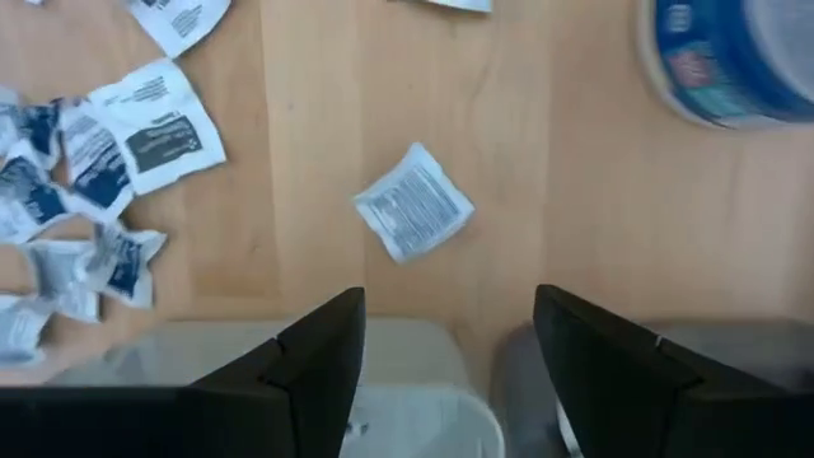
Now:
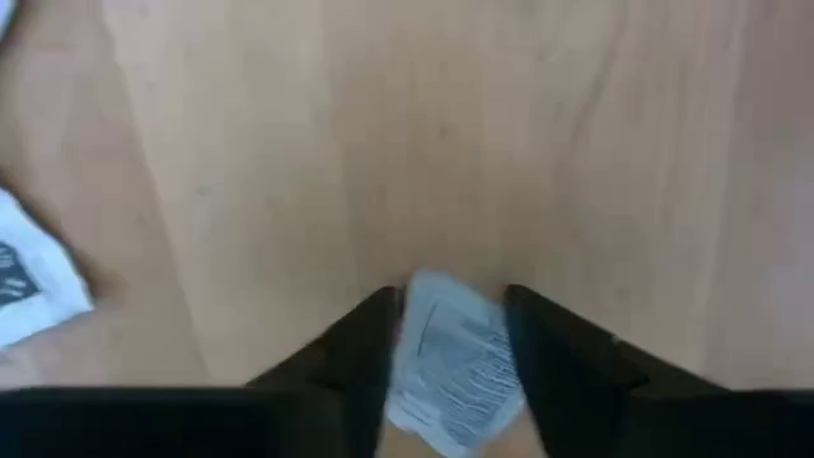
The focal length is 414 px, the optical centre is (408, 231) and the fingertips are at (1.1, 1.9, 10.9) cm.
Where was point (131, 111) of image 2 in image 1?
[263, 64]
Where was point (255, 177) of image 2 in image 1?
[317, 101]
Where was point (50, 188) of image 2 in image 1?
[216, 98]
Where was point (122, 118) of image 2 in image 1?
[257, 65]
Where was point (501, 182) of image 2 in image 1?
[437, 112]
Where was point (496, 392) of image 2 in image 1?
[430, 225]
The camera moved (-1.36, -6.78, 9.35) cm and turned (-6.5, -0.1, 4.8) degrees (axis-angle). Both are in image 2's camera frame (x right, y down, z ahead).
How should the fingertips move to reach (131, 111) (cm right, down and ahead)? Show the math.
In image 1: (263, 64)
Lens distortion: small
Corrected for the turn = (263, 64) rotated by (6.5, 0.1, -4.8) degrees = (240, 20)
Disparity in x = 240 − 131 = 109 px
Pixels from centre = 240 − 408 = -168 px
Depth = (focal length × move right − pixels from centre × move ahead) ÷ disparity = (414 × (-1.36) − (-168) × 9.35) ÷ 109 = (-563.04 − (-1570.8)) ÷ 109 = 1007.76 ÷ 109 = 9.2 cm
Right of the camera = (x − centre x) × depth ÷ focal length = (131 − 408) × 9.2 ÷ 414 = -6.2 cm
Down from the camera = (y − centre y) × depth ÷ focal length = (111 − 231) × 9.2 ÷ 414 = -2.7 cm
From the fingertips = (right, down, depth) − fingertips = (-6.2, -2.7, 9.2) − (1.1, 1.9, 10.9) = (-7.3, -4.6, -1.7) cm
Between the fingers? no
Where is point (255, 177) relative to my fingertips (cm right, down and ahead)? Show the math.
In image 1: (317, 101)
Lens distortion: small
Corrected for the turn = (317, 101) rotated by (6.5, 0.1, -4.8) degrees = (301, 56)
Disparity in y = 56 − 177 = -121 px
Pixels from centre = 56 − 231 = -175 px
Depth = (focal length × move down − pixels from centre × move ahead) ÷ disparity = (414 × (-6.78) − (-175) × 9.35) ÷ (-121) = (-2806.92 − (-1636.25)) ÷ (-121) = -1170.67 ÷ (-121) = 9.7 cm
Right of the camera = (x − centre x) × depth ÷ focal length = (255 − 408) × 9.7 ÷ 414 = -3.6 cm
Down from the camera = (y − centre y) × depth ÷ focal length = (177 − 231) × 9.7 ÷ 414 = -1.3 cm
From the fingertips = (right, down, depth) − fingertips = (-3.6, -1.3, 9.7) − (1.1, 1.9, 10.9) = (-4.7, -3.2, -1.2) cm
Between the fingers? no
